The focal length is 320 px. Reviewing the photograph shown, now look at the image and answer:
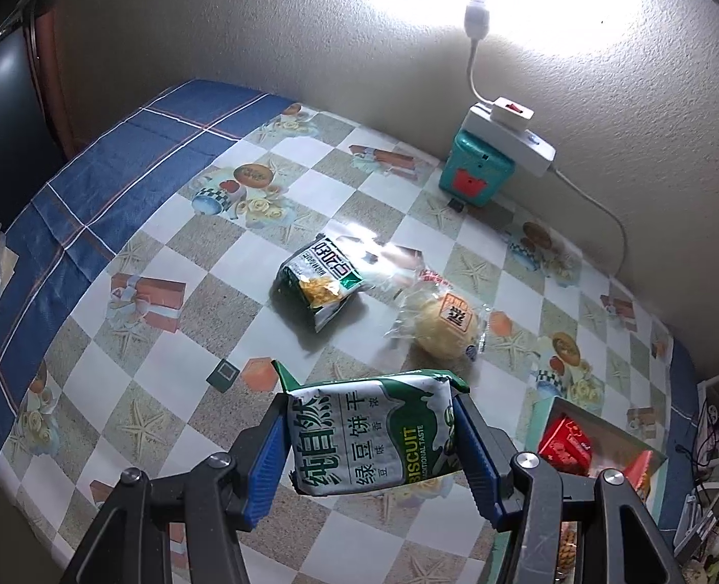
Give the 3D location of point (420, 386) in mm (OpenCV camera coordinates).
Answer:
(21, 32, 103)

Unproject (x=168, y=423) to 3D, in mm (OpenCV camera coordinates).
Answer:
(-158, 103, 206)

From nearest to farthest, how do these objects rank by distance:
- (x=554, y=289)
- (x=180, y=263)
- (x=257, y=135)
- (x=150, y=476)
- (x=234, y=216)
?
(x=150, y=476)
(x=180, y=263)
(x=234, y=216)
(x=554, y=289)
(x=257, y=135)

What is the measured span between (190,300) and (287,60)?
419mm

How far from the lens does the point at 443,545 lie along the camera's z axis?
0.642 feet

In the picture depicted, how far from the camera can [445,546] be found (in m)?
0.195

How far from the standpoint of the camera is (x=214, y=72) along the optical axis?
1.516 ft

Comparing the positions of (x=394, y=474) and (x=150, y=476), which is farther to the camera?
(x=150, y=476)

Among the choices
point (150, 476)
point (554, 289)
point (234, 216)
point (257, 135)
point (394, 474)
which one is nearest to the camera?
point (394, 474)

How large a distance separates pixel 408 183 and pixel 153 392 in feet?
1.241

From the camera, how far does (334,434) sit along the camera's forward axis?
3.87 inches

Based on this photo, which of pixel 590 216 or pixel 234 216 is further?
pixel 590 216

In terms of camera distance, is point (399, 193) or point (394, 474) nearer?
point (394, 474)

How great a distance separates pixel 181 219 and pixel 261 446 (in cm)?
30.9

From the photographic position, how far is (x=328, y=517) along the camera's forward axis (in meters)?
0.197

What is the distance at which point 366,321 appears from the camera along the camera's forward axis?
0.945ft

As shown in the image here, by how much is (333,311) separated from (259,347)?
0.071 m

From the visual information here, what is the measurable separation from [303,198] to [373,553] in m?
0.361

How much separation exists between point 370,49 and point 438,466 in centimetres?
48.4

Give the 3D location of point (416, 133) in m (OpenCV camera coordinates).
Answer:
(0.084, -0.243, 0.429)

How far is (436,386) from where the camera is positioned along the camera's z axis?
103 millimetres

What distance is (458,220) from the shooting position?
38.4cm

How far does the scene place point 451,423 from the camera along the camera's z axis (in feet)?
0.328
